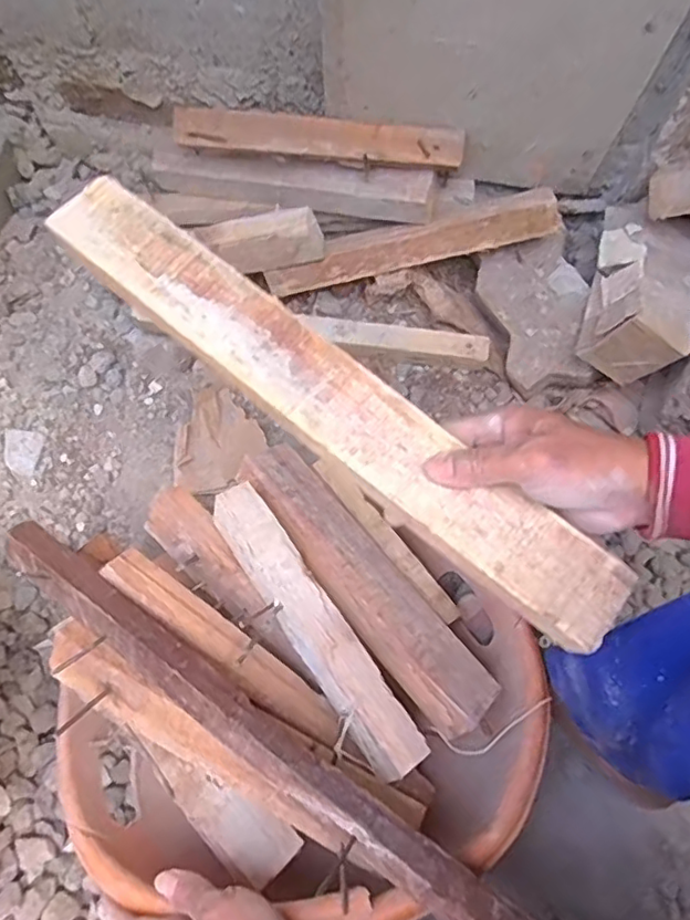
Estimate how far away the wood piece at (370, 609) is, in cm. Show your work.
Edges: (252, 457), (481, 721)
Physical size: about 32.1 cm
Apparent size = sqrt((481 - 252)^2 + (721 - 457)^2) = 349 px
Focal length: about 630 px
Distance from the camera = focal length * physical size / apparent size = 630 * 32.1 / 349 = 57.9 cm
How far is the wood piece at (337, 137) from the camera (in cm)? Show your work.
Edges: (172, 125), (465, 150)
Physical size: about 31.6 cm
Apparent size = sqrt((465 - 172)^2 + (150 - 125)^2) = 294 px
Distance from the camera = focal length * physical size / apparent size = 630 * 31.6 / 294 = 67.7 cm
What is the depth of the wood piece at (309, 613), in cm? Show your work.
Edges: (223, 491), (410, 772)
Physical size: about 29.2 cm
Apparent size = sqrt((410 - 223)^2 + (772 - 491)^2) = 338 px
Distance from the camera = focal length * physical size / apparent size = 630 * 29.2 / 338 = 54.4 cm
